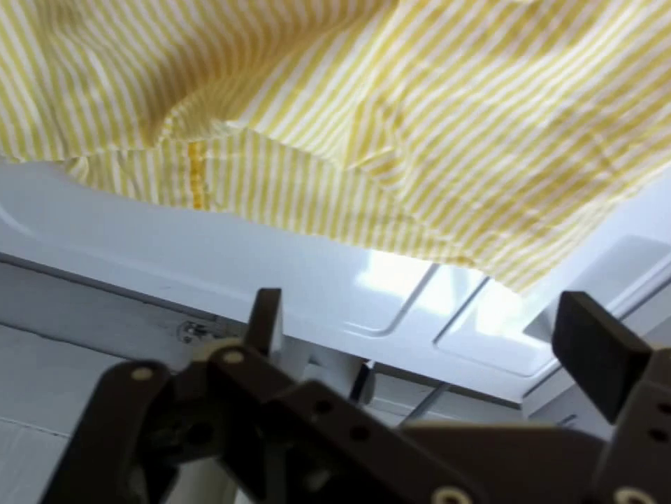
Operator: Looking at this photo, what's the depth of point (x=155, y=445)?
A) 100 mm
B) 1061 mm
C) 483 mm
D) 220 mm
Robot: A)
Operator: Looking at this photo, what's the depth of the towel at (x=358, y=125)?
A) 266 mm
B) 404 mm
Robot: A)
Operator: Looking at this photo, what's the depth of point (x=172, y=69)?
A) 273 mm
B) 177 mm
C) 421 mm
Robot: A)
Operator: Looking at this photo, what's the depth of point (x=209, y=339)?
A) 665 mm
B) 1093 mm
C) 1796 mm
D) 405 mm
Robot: A)
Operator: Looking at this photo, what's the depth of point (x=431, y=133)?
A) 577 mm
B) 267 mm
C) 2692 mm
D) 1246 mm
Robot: B)
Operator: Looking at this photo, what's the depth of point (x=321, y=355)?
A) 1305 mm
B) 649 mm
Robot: B)
